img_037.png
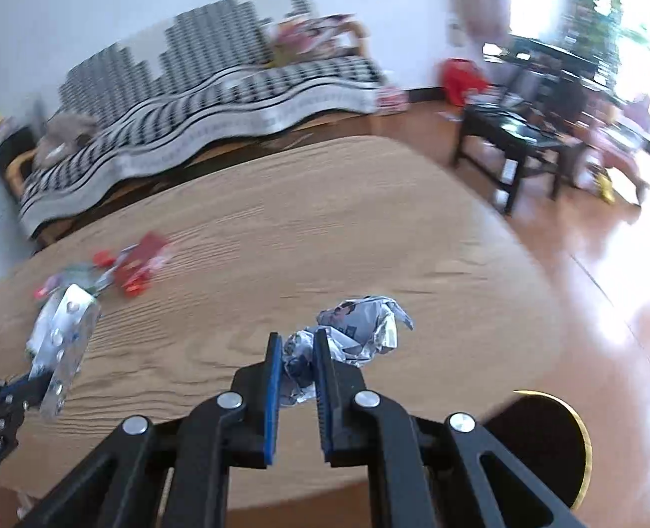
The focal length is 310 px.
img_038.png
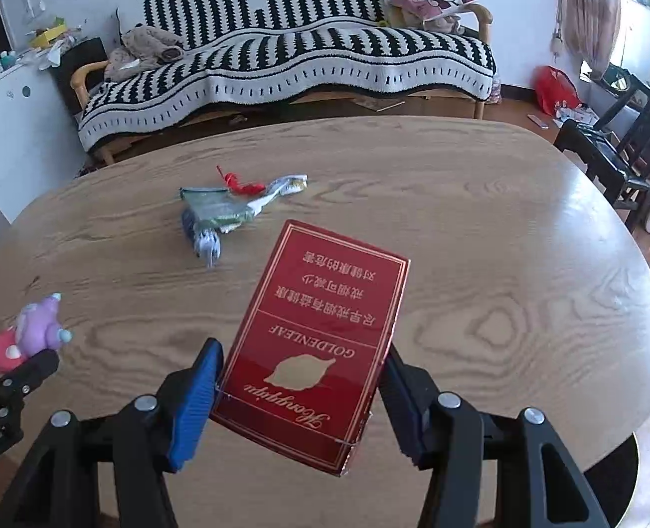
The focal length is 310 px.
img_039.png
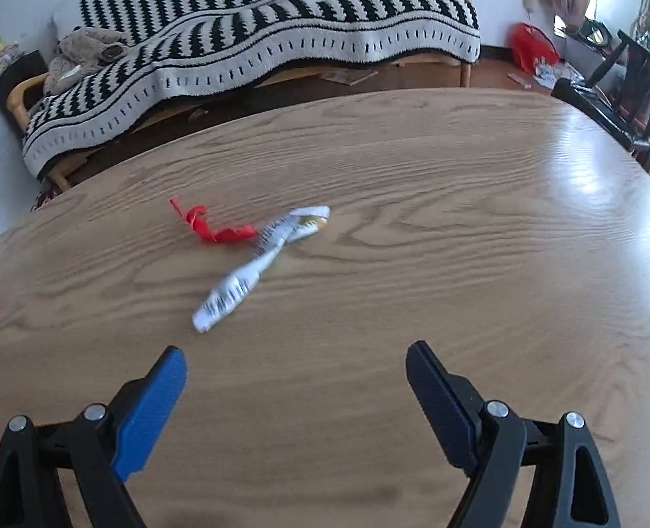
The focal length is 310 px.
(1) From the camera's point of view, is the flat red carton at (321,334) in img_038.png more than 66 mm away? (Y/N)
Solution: Y
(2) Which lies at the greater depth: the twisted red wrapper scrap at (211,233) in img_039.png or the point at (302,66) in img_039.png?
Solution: The point at (302,66) in img_039.png
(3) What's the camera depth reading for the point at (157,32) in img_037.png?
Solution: 1070 mm
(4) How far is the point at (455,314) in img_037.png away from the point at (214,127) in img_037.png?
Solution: 1039 mm
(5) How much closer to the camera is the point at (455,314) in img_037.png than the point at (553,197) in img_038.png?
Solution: 59 mm
